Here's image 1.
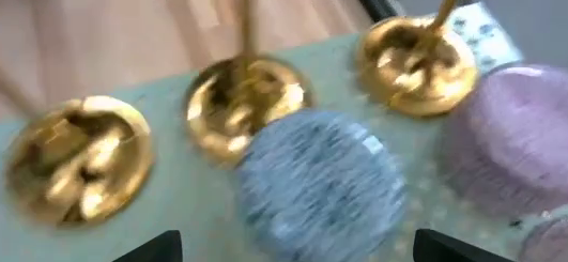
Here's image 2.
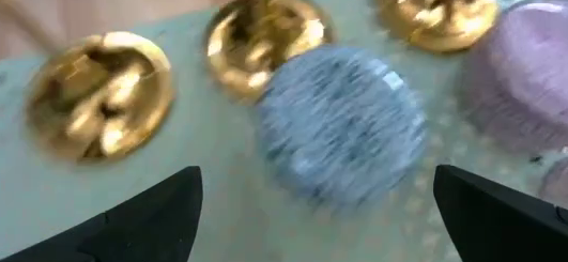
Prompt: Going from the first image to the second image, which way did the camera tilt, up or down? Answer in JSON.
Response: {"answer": "down"}

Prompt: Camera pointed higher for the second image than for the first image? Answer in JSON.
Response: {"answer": "no"}

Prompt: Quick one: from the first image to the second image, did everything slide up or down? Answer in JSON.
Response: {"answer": "up"}

